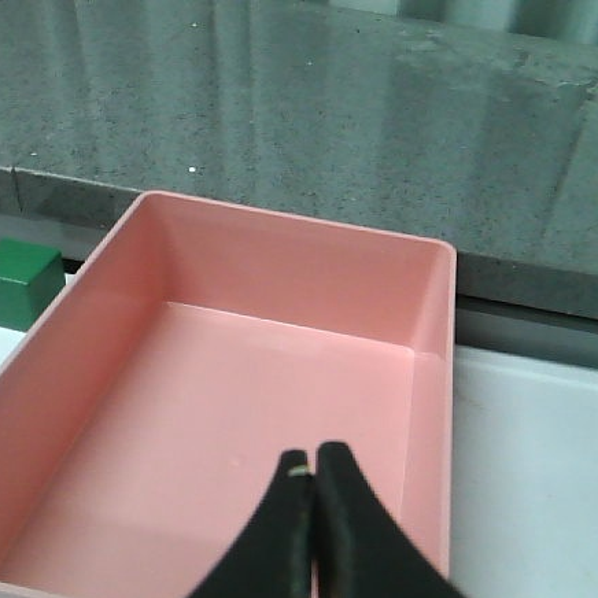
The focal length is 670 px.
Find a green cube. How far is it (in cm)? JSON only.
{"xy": [18, 277], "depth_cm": 50.2}
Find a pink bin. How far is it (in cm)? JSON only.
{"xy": [222, 336], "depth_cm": 53.8}
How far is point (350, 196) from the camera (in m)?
0.56
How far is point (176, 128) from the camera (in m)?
0.62
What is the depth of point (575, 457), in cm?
48.5
